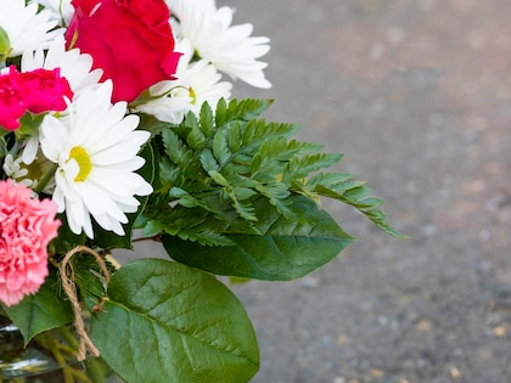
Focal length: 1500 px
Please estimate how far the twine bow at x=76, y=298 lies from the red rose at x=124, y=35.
About 13.1 cm, straight-line.
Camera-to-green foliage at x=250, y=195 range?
Roughly 74.8 cm from the viewpoint.
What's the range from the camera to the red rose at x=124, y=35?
The red rose at x=124, y=35 sits about 71.2 cm away.
